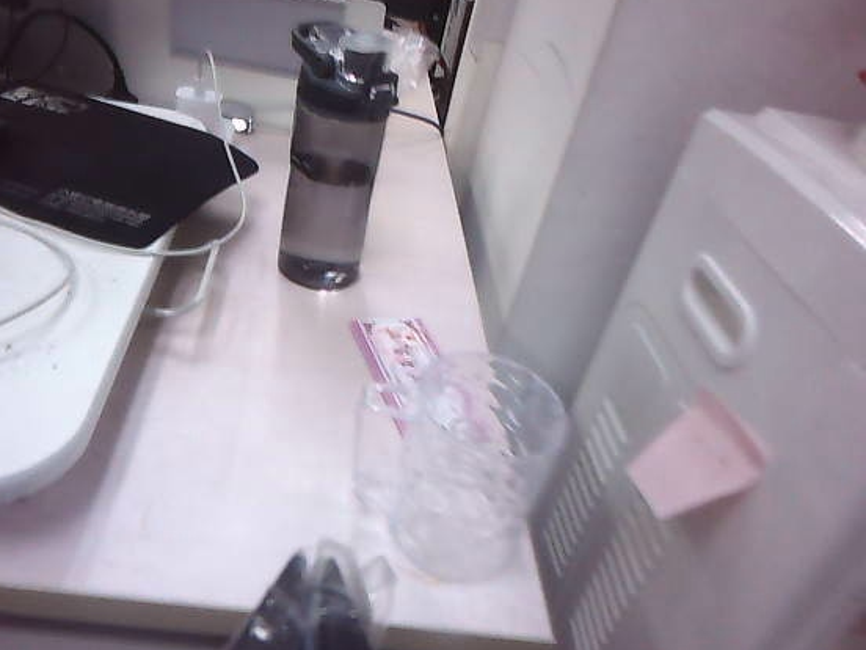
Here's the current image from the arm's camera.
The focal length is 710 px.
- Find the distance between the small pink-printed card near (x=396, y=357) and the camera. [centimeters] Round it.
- 53 cm, roughly.
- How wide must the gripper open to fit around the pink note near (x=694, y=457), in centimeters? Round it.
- The pink note near (x=694, y=457): about 7 cm.
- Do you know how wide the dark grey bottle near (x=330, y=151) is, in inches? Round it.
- Close to 3 in.
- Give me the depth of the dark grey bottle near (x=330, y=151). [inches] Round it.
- The camera is 21 in from the dark grey bottle near (x=330, y=151).
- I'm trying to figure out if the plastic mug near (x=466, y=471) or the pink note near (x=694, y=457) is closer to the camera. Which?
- Looks like the plastic mug.
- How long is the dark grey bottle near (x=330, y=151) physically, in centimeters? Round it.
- 21 cm.
